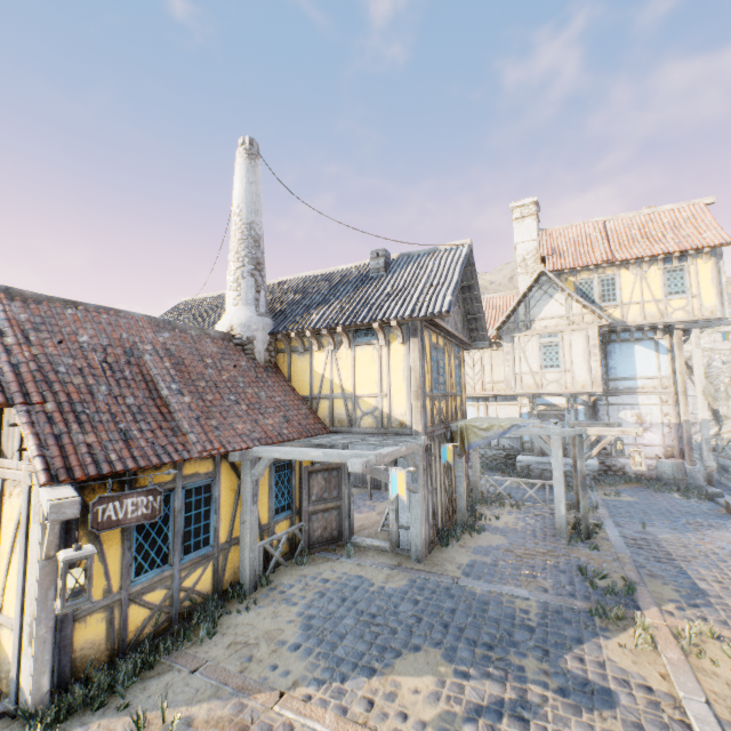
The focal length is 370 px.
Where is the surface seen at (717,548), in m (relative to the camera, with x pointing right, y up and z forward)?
(8.80, -4.58, 9.13)

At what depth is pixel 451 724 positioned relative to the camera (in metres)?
4.36

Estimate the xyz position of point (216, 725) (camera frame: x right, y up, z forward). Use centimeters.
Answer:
(-180, -434, 440)

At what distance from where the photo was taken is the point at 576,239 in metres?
18.7

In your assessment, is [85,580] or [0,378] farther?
[0,378]

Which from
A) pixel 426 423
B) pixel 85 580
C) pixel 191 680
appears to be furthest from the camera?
pixel 426 423

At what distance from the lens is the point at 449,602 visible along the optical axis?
6.96 metres

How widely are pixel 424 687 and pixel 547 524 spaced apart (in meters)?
7.73

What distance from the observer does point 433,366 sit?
1042cm

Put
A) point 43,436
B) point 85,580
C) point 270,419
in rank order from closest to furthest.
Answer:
1. point 85,580
2. point 43,436
3. point 270,419

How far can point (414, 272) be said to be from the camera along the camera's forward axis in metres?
11.2

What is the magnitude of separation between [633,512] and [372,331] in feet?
34.8

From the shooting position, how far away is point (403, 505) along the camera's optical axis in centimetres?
924

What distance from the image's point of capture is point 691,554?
348 inches

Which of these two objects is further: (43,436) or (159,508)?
(159,508)

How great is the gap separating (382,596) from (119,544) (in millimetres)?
4761

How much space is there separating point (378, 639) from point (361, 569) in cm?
247

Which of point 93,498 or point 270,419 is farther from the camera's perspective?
point 270,419

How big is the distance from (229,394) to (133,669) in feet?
16.3

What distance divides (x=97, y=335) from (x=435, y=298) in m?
7.21

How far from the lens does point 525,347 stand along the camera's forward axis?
18031 millimetres

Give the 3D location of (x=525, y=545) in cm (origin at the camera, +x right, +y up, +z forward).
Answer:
(420, -470, 955)

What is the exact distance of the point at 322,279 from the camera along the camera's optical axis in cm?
1351
